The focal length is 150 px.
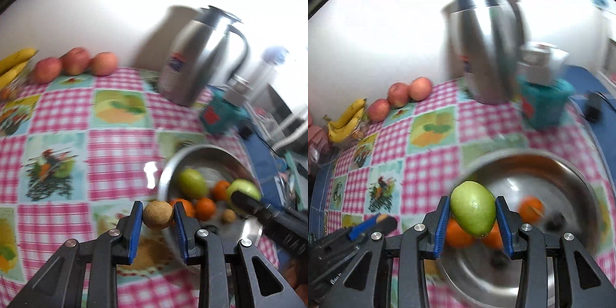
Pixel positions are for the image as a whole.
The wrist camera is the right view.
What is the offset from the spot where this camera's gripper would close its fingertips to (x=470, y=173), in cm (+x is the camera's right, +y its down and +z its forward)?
(0.2, -1.6, 8.1)

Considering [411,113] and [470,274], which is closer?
[470,274]

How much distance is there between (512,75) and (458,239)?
30.1cm

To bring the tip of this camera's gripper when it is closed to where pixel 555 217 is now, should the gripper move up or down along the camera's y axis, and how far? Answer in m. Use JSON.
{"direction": "down", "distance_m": 0.038}

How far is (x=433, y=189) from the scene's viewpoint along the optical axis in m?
0.246

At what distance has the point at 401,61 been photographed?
1.137 feet

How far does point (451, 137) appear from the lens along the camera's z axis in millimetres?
290

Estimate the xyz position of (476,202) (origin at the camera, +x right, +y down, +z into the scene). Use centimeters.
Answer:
(1.1, 3.6, 10.5)

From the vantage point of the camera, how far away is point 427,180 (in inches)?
10.17

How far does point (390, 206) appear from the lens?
0.838 feet

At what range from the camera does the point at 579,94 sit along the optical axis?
25.7 centimetres

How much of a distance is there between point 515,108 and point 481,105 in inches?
3.07

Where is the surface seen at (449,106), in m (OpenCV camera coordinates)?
(-0.031, -0.117, 0.344)

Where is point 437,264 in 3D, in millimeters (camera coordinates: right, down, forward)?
(-36, 146, 150)

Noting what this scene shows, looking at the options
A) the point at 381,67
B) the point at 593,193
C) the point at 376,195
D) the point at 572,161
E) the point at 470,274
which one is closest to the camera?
the point at 593,193

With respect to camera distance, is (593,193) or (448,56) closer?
(593,193)

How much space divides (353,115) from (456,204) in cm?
51.5

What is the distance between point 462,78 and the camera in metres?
0.401

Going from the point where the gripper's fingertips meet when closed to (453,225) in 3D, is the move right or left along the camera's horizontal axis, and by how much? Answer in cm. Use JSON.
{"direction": "left", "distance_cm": 2.1}

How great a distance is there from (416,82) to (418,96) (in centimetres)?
4.0

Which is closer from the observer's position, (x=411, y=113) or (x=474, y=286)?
(x=474, y=286)

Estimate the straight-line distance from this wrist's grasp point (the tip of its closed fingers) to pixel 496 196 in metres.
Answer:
0.095

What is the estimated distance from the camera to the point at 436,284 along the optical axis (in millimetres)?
159

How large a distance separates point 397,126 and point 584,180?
0.425 m

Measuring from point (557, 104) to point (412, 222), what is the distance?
313 mm

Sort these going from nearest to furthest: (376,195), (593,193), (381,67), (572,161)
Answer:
(593,193)
(572,161)
(376,195)
(381,67)

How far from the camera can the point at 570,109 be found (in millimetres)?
245
